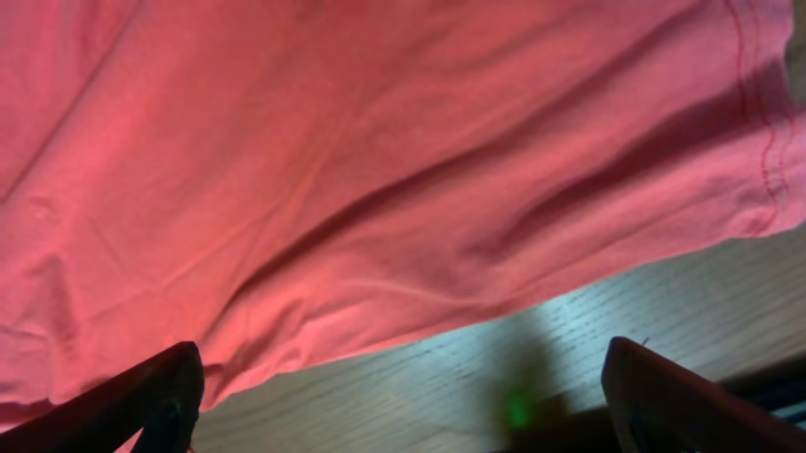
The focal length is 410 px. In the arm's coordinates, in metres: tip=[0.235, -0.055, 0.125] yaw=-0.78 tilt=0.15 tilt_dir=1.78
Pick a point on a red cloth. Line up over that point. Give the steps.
Red cloth: at (317, 178)
Where the gripper would land: (433, 203)
Error right in the image ~ -0.064 m
Error up in the image ~ 0.012 m
Image right, in the arm's axes = (cos(yaw), sin(yaw)) = (cos(-0.78), sin(-0.78)) = (0.711, -0.703)
Image up, in the arm's axes = (-sin(yaw), cos(yaw)) = (0.703, 0.711)
Move = error right * image right + error up * image up = -0.064 * (0.711, -0.703) + 0.012 * (0.703, 0.711) = (-0.037, 0.054) m
Target = tip + move = (0.235, -0.055) + (-0.037, 0.054) = (0.198, -0.001) m
Distance to move = sqrt((-0.037)**2 + 0.054**2) = 0.065 m
Lined up to begin with (within 0.02 m)? 0.065 >= 0.02, so no
